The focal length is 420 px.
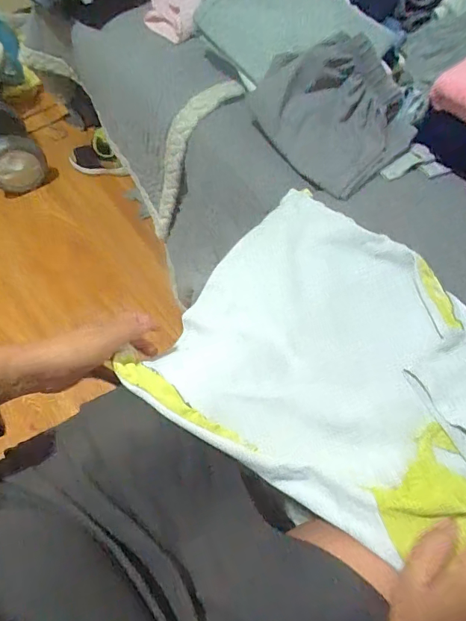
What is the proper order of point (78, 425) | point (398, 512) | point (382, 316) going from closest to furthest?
1. point (398, 512)
2. point (78, 425)
3. point (382, 316)

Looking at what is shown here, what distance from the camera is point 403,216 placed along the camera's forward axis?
1.868ft

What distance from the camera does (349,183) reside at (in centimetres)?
59.6

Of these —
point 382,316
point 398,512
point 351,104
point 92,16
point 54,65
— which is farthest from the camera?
point 54,65

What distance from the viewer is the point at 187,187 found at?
0.79 meters

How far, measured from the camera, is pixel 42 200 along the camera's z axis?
1189 millimetres

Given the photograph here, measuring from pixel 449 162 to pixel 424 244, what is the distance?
0.431 ft

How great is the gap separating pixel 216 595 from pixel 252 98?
0.63m

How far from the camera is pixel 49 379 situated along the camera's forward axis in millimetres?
405

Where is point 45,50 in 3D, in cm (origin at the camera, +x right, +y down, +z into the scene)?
(-47.0, -65.3, 106.4)

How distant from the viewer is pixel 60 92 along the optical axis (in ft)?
3.95

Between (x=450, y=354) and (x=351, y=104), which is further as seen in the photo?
(x=351, y=104)

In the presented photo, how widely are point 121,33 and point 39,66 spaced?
0.36 metres

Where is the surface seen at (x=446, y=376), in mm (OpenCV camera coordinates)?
(223, 69, 444)

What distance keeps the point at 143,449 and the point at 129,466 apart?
20 mm

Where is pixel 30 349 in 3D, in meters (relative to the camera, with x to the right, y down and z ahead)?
(-0.190, 0.037, 0.398)

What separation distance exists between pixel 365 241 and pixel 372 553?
1.094 feet

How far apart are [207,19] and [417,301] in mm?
566

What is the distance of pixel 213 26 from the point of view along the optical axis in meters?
0.69

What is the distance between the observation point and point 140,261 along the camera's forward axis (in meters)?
1.09

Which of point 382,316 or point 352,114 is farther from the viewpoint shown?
point 352,114

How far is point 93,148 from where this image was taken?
1177 millimetres

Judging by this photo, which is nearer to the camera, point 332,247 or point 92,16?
point 332,247
